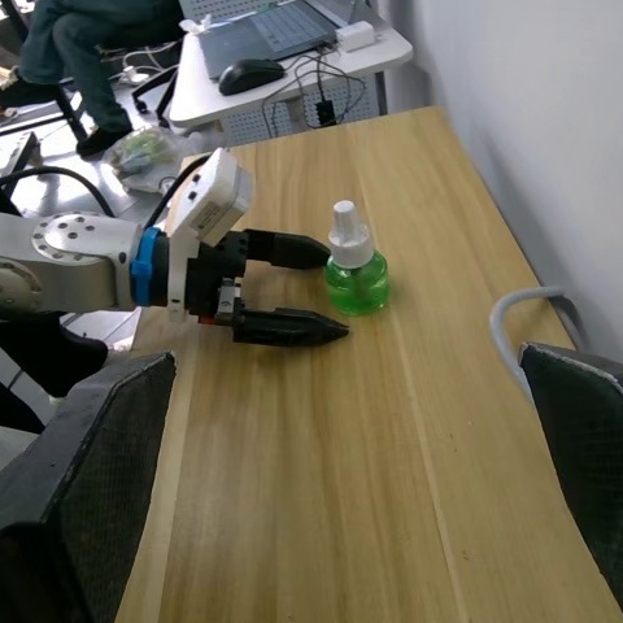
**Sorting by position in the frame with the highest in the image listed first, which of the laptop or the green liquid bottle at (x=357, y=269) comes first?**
The laptop.

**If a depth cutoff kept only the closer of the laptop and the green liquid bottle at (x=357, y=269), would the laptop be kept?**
No.

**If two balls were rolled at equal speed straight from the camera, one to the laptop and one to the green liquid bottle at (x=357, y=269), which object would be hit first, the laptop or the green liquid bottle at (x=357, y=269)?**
The green liquid bottle.

